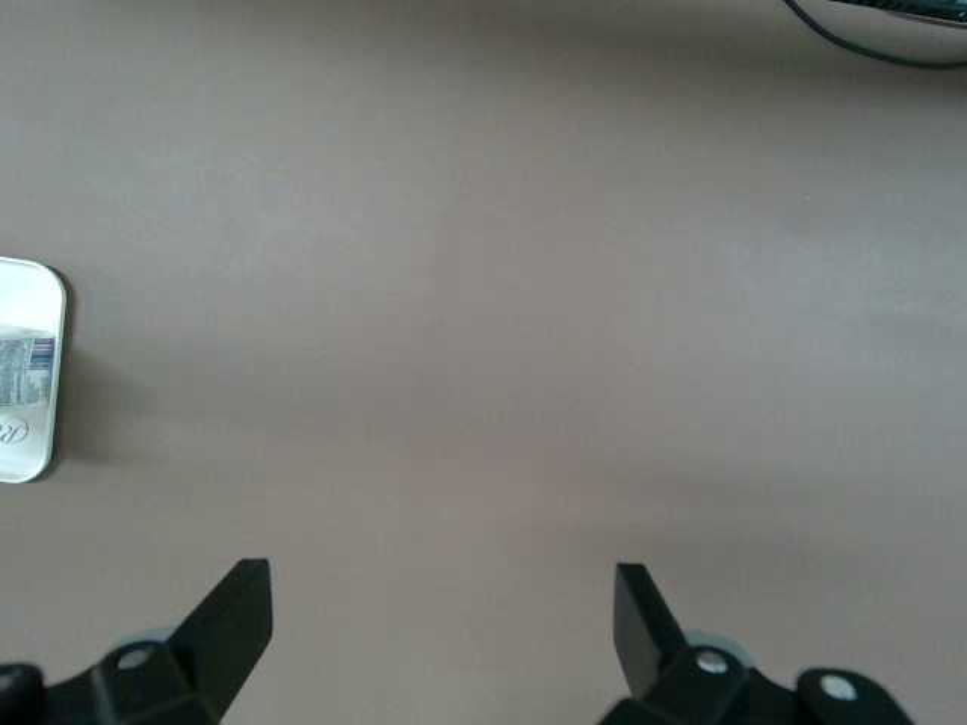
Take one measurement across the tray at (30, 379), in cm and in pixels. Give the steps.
Real size ~ 21.4 cm
Edges: (33, 262), (33, 478)
Size in the image = 478 - 262 = 216 px
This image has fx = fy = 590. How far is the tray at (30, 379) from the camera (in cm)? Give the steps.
Depth = focal length * real size / size in the image = 590 * 21.4 / 216 = 58.5 cm
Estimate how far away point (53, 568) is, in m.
0.600
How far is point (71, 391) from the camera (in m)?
0.584
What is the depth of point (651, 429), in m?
0.594
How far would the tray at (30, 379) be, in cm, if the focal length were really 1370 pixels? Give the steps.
Depth = focal length * real size / size in the image = 1370 * 21.4 / 216 = 135.7 cm
